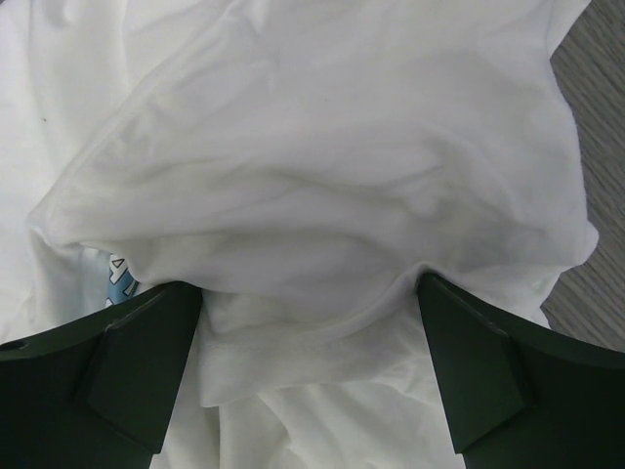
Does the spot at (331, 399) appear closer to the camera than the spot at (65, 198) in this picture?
nope
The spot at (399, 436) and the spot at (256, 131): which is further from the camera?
The spot at (399, 436), by depth.
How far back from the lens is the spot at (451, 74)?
Roughly 4.8 inches.
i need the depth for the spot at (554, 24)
Roughly 4.6 inches from the viewpoint.
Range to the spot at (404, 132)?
Roughly 4.8 inches from the viewpoint.
